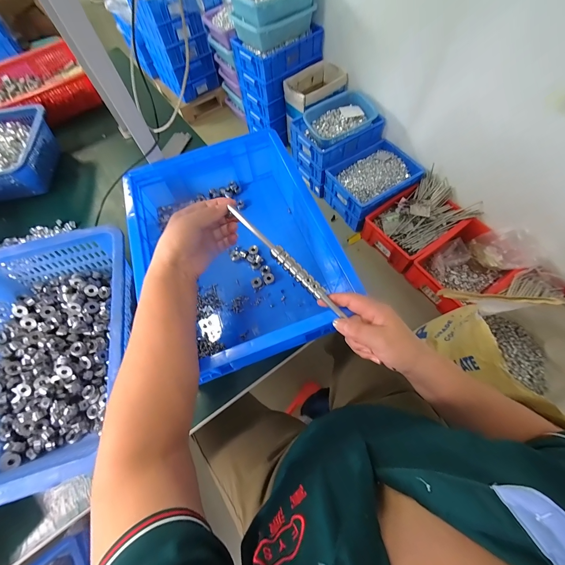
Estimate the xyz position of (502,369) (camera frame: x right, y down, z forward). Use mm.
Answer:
(475, 189, 564)

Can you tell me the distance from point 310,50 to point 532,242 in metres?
1.50

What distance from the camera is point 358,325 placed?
315 mm

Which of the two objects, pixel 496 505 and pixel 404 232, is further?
pixel 404 232

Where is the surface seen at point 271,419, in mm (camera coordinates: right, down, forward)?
(-24, 299, 569)

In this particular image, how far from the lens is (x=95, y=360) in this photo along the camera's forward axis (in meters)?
0.41

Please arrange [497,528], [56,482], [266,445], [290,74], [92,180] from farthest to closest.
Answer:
[290,74], [92,180], [266,445], [56,482], [497,528]

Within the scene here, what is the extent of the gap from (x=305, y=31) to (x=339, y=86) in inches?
12.99

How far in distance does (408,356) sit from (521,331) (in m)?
0.81

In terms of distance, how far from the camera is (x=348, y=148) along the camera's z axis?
1431 millimetres

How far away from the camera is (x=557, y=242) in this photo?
0.99 metres

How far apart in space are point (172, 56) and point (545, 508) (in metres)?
2.33

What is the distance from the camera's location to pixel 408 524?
187 mm

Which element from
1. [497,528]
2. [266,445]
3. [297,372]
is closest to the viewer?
[497,528]

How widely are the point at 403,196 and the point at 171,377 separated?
4.783 ft

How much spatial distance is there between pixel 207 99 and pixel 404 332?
2295mm

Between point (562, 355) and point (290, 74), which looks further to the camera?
point (290, 74)

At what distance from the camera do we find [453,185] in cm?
132.2

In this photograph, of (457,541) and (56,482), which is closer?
(457,541)

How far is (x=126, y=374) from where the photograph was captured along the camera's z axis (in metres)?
0.27

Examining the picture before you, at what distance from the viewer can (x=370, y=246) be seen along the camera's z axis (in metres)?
1.35

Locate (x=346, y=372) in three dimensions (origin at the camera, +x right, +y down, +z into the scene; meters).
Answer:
(0.159, 0.225, 0.649)

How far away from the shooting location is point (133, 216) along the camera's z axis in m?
0.45
